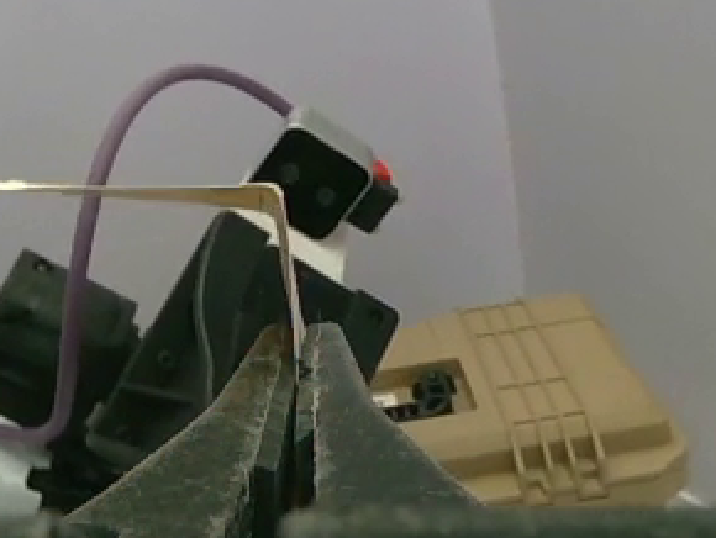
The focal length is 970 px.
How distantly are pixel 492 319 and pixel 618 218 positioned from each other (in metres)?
0.168

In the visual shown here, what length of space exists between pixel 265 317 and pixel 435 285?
2.222ft

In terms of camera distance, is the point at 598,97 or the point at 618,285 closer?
the point at 598,97

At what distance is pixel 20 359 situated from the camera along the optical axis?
426 millimetres

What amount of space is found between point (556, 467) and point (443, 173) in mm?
409

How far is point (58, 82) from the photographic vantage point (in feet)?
2.663

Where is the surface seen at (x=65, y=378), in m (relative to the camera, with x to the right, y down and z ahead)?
(-0.127, 0.047, 0.422)

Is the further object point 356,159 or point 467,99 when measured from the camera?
point 467,99

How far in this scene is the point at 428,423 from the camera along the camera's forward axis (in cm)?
71.6

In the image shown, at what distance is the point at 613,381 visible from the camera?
0.722 m

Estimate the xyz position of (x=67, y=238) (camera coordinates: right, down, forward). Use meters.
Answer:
(-0.256, -0.028, 0.851)

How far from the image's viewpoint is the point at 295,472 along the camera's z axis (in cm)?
9.2

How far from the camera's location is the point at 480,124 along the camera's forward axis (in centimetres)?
100.7

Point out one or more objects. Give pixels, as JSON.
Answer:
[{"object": "paper", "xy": [45, 186]}]

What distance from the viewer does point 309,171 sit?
0.400 metres

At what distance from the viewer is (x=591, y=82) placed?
2.851 ft

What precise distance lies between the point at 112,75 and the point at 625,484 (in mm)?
531

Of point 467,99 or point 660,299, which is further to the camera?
point 467,99
